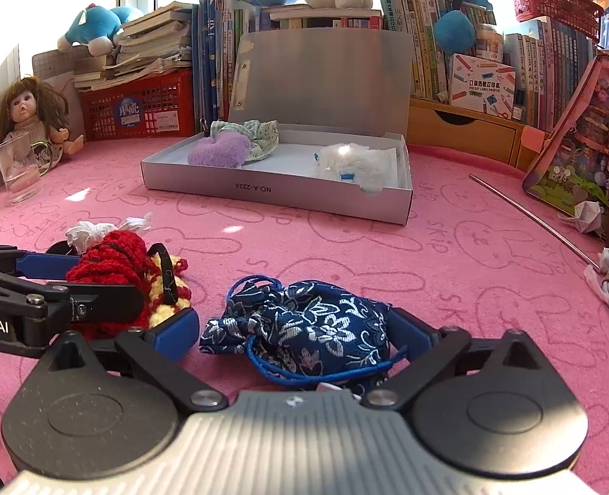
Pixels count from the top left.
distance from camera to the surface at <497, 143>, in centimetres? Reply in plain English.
The surface at <497, 143> is at a depth of 41.6 centimetres.

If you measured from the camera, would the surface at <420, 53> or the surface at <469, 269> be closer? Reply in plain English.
Comparing the surface at <420, 53> and the surface at <469, 269>, the smaller distance from the camera belongs to the surface at <469, 269>.

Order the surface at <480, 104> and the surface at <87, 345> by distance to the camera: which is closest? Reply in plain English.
Of the surface at <480, 104> and the surface at <87, 345>, nearest the camera position is the surface at <87, 345>.

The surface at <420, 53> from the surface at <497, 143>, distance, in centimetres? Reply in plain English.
A straight line from the surface at <420, 53> to the surface at <497, 143> would be 21.3 centimetres long.

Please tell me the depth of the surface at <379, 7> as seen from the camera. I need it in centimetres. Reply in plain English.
The camera sees the surface at <379, 7> at a depth of 42.1 centimetres.

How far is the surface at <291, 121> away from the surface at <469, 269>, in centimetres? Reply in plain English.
Going straight from the surface at <291, 121> to the surface at <469, 269> covers 38.6 centimetres.

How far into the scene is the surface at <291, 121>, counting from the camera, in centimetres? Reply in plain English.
From where the picture was taken, the surface at <291, 121> is about 48.1 centimetres away.

